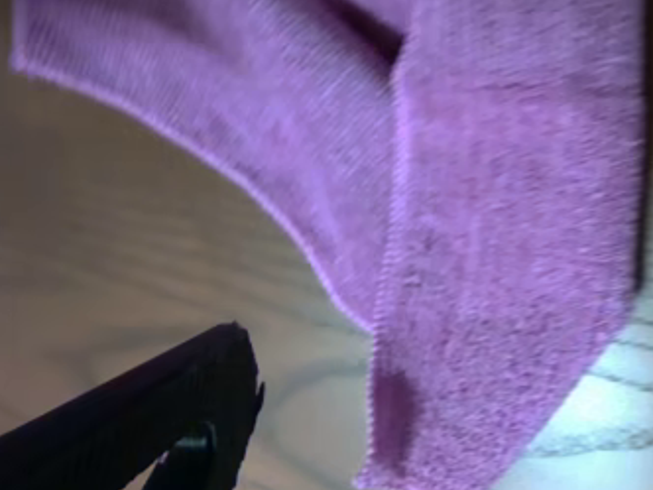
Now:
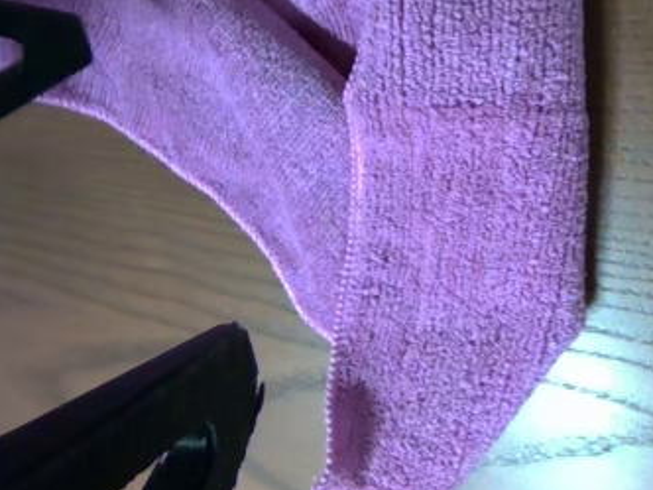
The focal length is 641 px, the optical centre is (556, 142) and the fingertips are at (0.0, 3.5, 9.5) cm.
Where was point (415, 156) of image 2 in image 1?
[464, 140]
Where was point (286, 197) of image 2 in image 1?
[325, 185]
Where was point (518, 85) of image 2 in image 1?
[573, 67]
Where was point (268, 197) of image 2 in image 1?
[305, 185]
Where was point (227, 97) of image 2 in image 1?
[264, 83]
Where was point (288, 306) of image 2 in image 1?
[325, 294]
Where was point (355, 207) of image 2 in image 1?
[397, 193]
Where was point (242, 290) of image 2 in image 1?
[279, 275]
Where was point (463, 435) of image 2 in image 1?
[506, 426]
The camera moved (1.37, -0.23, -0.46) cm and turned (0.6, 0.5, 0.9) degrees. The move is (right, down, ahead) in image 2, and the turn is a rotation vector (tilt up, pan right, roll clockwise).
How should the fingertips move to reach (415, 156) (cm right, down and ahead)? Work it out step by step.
In image 1: (464, 140)
Lens distortion: small
With the camera's turn undone = (464, 140) rotated by (-0.6, -0.5, -0.9) degrees = (458, 148)
Shift in x = 458 - 415 = 43 px
Pixels from centre = 458 - 556 = -98 px
Depth = (focal length * move right - pixels from centre * move ahead) / shift = (641 * 1.37 - (-98) * (-0.46)) / 43 = (878.17 - 45.08) / 43 = 833.09 / 43 = 19.4 cm
Right of the camera = (x - centre x) * depth / focal length = (415 - 556) * 19.4 / 641 = -4.3 cm
Down from the camera = (y - centre y) * depth / focal length = (156 - 142) * 19.4 / 641 = 0.4 cm
From the fingertips = (right, down, depth) - fingertips = (-4.3, 0.4, 19.4) - (0.0, 3.5, 9.5) = (-4.3, -3.1, 9.9) cm
Between the fingers? no
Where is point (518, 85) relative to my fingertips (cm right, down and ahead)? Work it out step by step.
In image 1: (573, 67)
Lens distortion: small
With the camera's turn undone = (573, 67) rotated by (-0.6, -0.5, -0.9) degrees = (566, 74)
Shift in x = 566 - 518 = 48 px
Pixels from centre = 566 - 556 = 10 px
Depth = (focal length * move right - pixels from centre * move ahead) / shift = (641 * 1.37 - 10 * (-0.46)) / 48 = (878.17 - (-4.6)) / 48 = 882.77 / 48 = 18.4 cm
Right of the camera = (x - centre x) * depth / focal length = (518 - 556) * 18.4 / 641 = -1.1 cm
Down from the camera = (y - centre y) * depth / focal length = (85 - 142) * 18.4 / 641 = -1.6 cm
From the fingertips = (right, down, depth) - fingertips = (-1.1, -1.6, 18.4) - (0.0, 3.5, 9.5) = (-1.1, -5.1, 8.9) cm
Between the fingers? no
